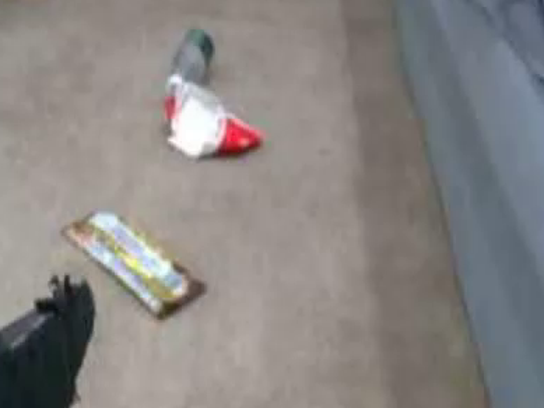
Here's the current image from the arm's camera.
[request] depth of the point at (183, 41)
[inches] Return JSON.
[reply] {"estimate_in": 52.4}
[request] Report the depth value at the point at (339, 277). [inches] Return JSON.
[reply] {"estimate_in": 35.6}
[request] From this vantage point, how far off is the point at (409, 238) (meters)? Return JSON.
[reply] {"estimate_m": 0.982}
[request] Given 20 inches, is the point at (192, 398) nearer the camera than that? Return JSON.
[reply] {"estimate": false}
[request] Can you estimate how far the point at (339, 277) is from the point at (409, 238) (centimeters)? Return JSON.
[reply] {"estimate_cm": 14.0}
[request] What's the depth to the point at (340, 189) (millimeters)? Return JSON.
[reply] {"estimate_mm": 1067}
